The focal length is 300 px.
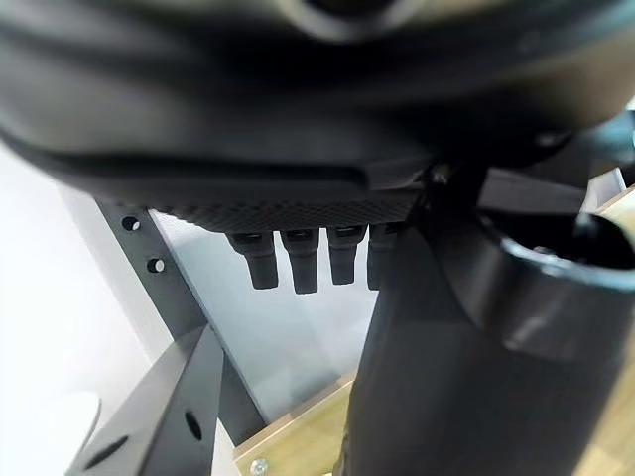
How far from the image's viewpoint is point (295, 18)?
41mm

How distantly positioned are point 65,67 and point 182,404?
6.5cm

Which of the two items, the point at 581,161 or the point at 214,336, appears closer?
the point at 581,161

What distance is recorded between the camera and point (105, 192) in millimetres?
60

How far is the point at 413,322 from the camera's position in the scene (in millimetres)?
64

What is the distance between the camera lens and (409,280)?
6.5 cm

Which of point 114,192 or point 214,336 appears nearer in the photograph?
point 114,192

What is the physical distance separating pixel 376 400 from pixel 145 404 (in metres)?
0.05

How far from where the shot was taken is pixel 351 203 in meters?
0.07

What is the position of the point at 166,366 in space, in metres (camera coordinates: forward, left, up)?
(0.077, 0.042, -0.030)

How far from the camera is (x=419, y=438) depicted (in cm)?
6.7

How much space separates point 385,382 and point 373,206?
4.3 centimetres

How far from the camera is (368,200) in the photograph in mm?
73

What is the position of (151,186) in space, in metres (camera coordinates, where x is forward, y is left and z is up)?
(0.060, 0.036, 0.013)

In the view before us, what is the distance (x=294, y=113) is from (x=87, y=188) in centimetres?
4.4

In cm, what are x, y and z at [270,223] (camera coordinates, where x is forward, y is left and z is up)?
(9.0, 1.8, 0.8)

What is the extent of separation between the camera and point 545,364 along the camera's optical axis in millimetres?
53

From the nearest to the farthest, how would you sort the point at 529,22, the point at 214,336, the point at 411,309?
the point at 529,22
the point at 411,309
the point at 214,336

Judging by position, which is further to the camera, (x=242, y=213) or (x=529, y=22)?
(x=242, y=213)

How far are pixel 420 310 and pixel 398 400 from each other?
0.076ft

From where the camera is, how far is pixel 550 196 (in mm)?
54

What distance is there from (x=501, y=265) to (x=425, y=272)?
0.01 m

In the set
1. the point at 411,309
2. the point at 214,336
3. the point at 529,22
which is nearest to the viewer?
the point at 529,22
